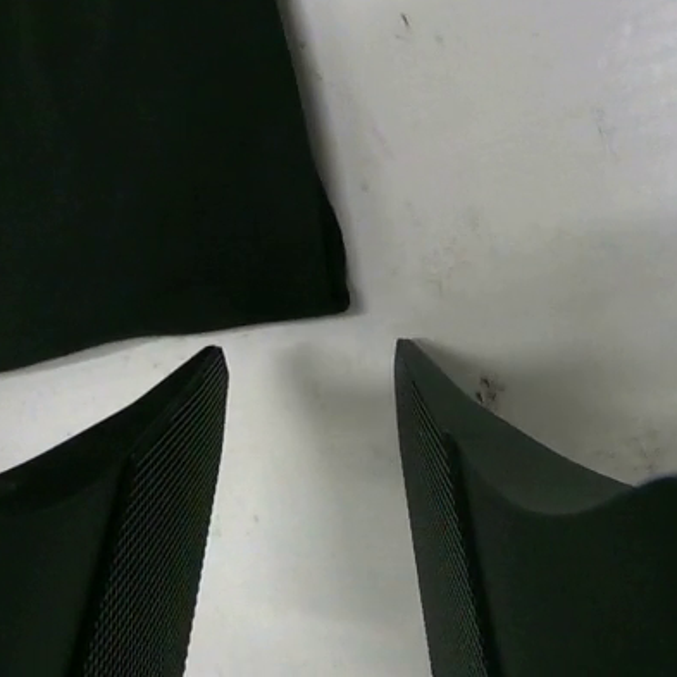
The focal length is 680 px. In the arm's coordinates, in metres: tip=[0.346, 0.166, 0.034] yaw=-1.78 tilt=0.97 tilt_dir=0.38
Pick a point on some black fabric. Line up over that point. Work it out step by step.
Black fabric: at (43, 147)
Spot straight below the gripper: (350, 345)
Error right in the picture ≈ -0.119 m
Error up in the picture ≈ 0.052 m
Picture right, in the arm's axes = (cos(yaw), sin(yaw)) = (cos(-1.78), sin(-1.78)) = (-0.208, -0.978)
Picture up, in the arm's axes = (-sin(yaw), cos(yaw)) = (0.978, -0.208)
Move = error right × picture right + error up × picture up = -0.119 × (-0.208, -0.978) + 0.052 × (0.978, -0.208) = (0.076, 0.106) m
New position = tip + move = (0.346, 0.166) + (0.076, 0.106) = (0.422, 0.272) m
Distance to move = √(0.076² + 0.106²) = 0.130 m
Lined up before the move (within 0.02 m)? 0.130 ≥ 0.02, so no
